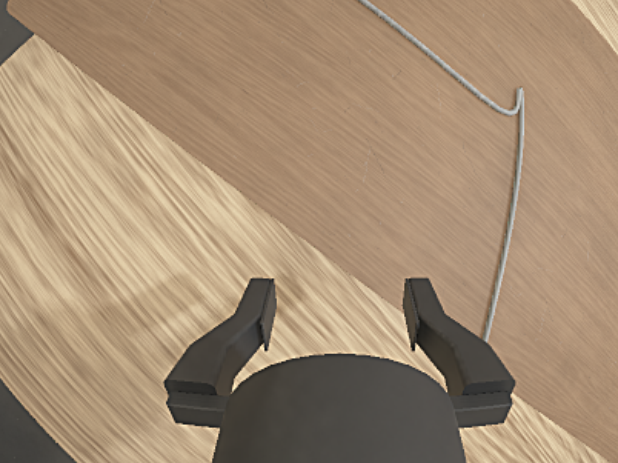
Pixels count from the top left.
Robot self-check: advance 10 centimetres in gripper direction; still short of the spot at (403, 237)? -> nope
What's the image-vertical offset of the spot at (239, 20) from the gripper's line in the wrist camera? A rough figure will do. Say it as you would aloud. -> eleven centimetres up
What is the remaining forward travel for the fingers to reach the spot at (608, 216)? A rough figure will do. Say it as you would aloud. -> eleven centimetres
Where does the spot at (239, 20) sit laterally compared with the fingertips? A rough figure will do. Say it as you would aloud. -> six centimetres to the left
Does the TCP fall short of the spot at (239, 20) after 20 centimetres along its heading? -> nope
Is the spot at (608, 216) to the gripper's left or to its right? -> right
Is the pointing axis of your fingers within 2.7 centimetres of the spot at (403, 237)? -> nope
